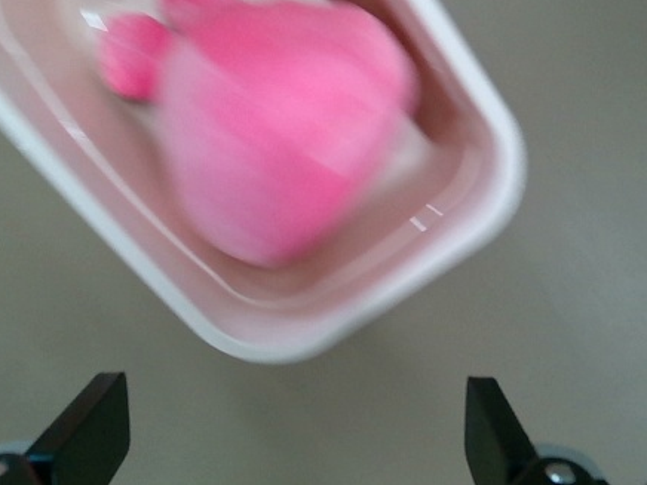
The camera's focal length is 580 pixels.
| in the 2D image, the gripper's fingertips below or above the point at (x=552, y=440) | above |
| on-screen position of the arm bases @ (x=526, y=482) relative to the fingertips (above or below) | below |
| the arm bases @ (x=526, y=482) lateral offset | 4.4 centimeters to the right |
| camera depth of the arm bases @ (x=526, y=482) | 10.3 centimeters |
